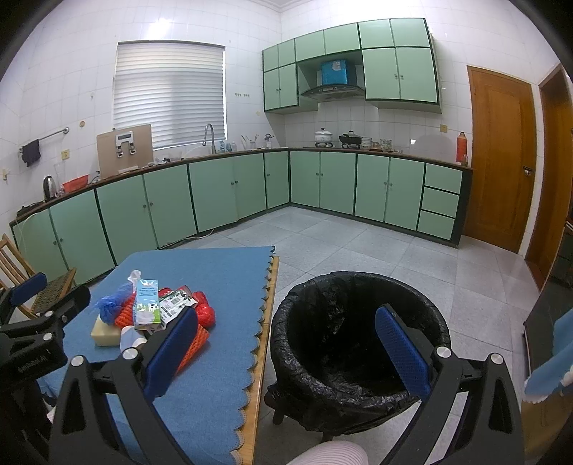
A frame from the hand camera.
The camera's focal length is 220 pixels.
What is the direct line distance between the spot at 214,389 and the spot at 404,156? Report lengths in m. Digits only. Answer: 2.173
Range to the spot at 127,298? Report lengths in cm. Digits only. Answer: 34.4
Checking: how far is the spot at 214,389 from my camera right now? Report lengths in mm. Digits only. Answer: 265
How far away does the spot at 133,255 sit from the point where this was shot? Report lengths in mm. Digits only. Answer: 664
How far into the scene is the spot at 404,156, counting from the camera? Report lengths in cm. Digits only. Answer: 174.2
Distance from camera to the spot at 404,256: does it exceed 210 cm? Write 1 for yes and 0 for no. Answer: 0
